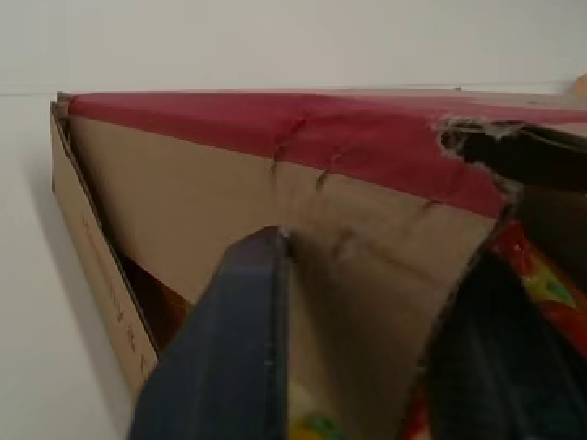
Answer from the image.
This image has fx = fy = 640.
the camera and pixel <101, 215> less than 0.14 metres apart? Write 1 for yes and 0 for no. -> 0
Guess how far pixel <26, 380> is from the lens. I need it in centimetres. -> Around 17.7 centimetres.
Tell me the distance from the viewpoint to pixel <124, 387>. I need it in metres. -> Approximately 0.184 metres.
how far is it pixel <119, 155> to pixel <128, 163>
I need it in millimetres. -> Best guess: 6 millimetres.
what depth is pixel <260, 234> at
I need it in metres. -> Its depth is about 0.091 metres.
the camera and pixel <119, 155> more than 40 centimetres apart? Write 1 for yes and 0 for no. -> 0
